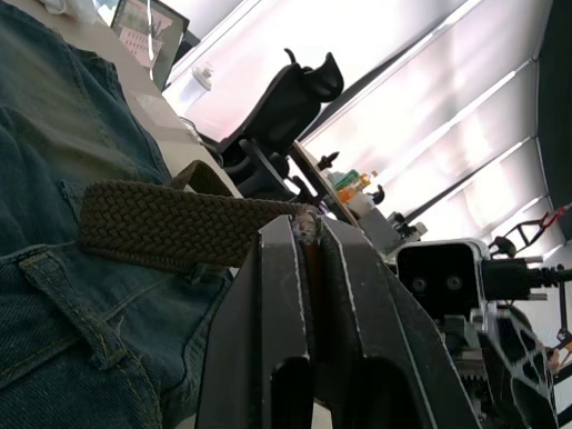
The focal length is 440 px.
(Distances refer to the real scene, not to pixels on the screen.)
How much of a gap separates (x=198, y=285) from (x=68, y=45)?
0.295 metres

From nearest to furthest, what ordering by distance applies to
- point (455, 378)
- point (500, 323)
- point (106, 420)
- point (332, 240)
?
point (455, 378), point (332, 240), point (106, 420), point (500, 323)

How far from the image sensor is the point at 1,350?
0.491 feet

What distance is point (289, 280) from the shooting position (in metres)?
0.070

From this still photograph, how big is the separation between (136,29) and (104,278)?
2.607ft

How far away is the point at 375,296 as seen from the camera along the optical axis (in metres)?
0.069

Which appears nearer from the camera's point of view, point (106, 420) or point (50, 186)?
point (106, 420)

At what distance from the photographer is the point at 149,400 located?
0.189 m

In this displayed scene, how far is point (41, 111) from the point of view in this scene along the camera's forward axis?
309 mm

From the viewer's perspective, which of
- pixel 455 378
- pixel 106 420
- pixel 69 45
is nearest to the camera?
pixel 455 378

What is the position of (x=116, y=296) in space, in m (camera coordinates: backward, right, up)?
(-0.226, -0.089, -0.043)

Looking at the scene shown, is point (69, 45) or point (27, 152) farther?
point (69, 45)

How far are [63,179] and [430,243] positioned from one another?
0.225 meters

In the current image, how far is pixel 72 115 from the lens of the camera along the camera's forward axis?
0.355 metres

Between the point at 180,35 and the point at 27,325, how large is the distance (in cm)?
104.7

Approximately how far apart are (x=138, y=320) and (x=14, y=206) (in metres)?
0.085

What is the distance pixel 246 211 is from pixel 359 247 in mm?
70

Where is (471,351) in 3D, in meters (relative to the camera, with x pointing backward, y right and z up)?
(-0.214, 0.089, -0.066)

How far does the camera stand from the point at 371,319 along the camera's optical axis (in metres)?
0.065

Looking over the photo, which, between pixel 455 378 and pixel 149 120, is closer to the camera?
pixel 455 378

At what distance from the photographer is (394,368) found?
0.198ft

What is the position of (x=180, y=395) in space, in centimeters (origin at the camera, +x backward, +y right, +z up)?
(-21.2, -5.1, -8.8)

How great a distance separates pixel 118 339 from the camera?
0.647 feet
